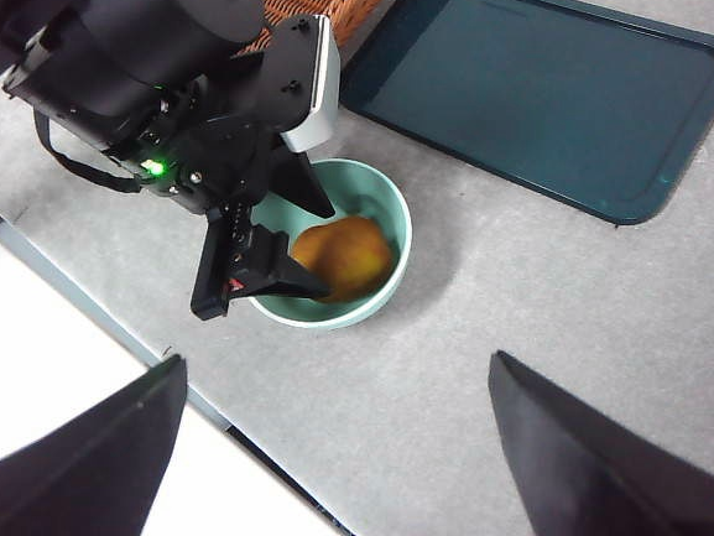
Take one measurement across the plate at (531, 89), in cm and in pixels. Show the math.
Actual size ≈ 27.0 cm
Edge pixels: (386, 14), (699, 144)
Size in the image = √((699 - 386)² + (144 - 14)²) = 339 px
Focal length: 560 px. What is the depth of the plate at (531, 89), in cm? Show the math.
Distance = focal length · actual size / size in the image = 560 · 27.0 / 339 = 44.6 cm
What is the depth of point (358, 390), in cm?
37.0
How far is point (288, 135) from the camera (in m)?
0.253
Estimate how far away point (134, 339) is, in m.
0.437
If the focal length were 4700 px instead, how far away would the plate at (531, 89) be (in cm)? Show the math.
Distance = focal length · actual size / size in the image = 4700 · 27.0 / 339 = 374.3 cm
